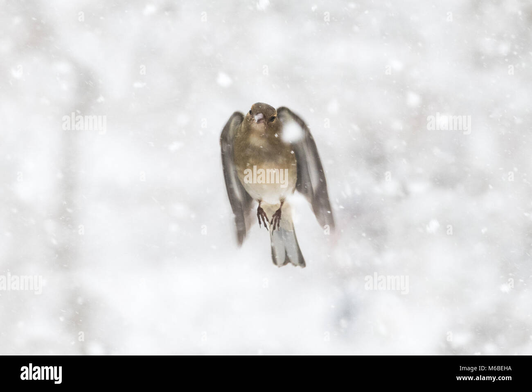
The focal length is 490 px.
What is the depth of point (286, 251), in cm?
33.2
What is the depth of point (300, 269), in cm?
33.3
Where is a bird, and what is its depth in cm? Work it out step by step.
Location: (272, 176)
Edges: (255, 104), (294, 265)
Apparent span = √((294 - 255)² + (265 - 104)²) = 166 px
Real span ≈ 11.0 cm
Distance from the camera = focal length × real span / apparent span = 490 × 11.0 / 166 = 32.5 cm
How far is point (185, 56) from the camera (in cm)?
34.2
